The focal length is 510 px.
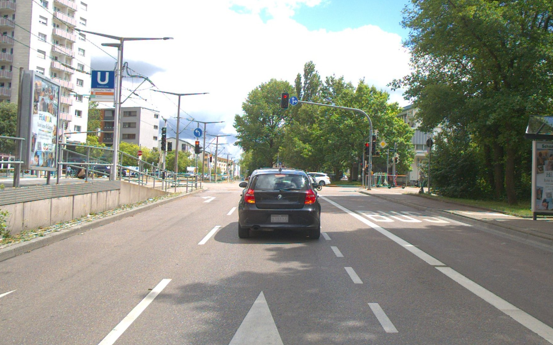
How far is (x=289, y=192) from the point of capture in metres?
10.1

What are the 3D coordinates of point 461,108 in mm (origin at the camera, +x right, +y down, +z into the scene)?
(7205, -2399, 19711)

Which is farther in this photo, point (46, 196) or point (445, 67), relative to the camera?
point (445, 67)

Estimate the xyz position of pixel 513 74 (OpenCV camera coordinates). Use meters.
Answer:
(9.61, -3.81, 20.40)

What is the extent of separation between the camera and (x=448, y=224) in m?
13.8

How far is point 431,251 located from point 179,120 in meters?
51.5

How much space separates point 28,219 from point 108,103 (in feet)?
21.1

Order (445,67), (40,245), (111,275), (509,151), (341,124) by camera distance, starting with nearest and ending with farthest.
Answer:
(111,275) < (40,245) < (509,151) < (445,67) < (341,124)

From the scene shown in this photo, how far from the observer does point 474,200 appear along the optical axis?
884 inches

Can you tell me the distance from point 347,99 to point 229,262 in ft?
190

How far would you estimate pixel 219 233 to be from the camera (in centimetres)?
1146

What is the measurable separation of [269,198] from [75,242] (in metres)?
3.78

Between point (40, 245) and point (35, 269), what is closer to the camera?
point (35, 269)

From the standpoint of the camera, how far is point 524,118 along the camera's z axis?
2104 cm

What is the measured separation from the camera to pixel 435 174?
91.7 ft

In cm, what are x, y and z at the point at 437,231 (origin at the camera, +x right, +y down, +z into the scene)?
(390, 136, 1226)

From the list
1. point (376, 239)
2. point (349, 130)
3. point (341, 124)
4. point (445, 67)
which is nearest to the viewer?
point (376, 239)

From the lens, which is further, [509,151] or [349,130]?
[349,130]

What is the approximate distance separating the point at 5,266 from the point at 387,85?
17.5 metres

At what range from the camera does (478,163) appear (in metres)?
26.4

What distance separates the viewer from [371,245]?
991 centimetres

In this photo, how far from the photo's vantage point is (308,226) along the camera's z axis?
32.7ft

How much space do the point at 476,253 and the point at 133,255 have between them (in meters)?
5.96
